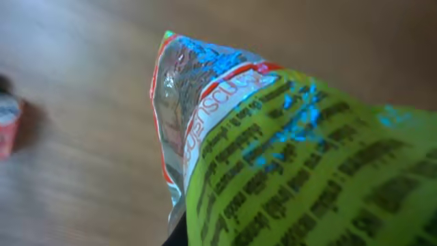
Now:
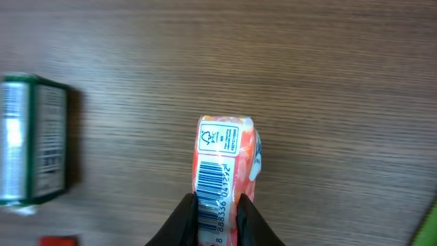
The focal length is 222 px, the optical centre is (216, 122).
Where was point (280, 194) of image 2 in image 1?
[136, 181]
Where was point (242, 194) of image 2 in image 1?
on the gripper
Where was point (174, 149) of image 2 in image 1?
[75, 140]
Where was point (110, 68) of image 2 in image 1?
[38, 73]
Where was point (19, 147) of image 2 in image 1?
out of view
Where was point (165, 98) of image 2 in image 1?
[76, 106]
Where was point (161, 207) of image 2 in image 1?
[57, 172]
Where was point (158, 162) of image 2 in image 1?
[61, 145]
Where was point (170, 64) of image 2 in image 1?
[84, 84]
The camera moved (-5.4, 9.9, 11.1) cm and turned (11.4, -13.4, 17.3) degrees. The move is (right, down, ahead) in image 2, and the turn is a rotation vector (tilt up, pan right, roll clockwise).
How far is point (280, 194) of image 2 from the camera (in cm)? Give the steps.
In image 1: (136, 181)
Lens distortion: small
Without the rotation = (136, 181) rotated by (-11.4, 13.4, -17.3) degrees = (215, 242)
Parallax in x = 215 - 280 = -65 px
Pixels from centre = 215 - 216 = -1 px
Depth = (focal length * move right - pixels from centre * move ahead) / parallax = (222 * (-5.4) - (-1) * 11.1) / (-65) = (-1198.8 - (-11.1)) / (-65) = -1187.7 / (-65) = 18.3 cm
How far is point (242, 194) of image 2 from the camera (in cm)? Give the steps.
In image 1: it moves with the camera, so can't triangulate
Estimated depth ≈ 8.8 cm
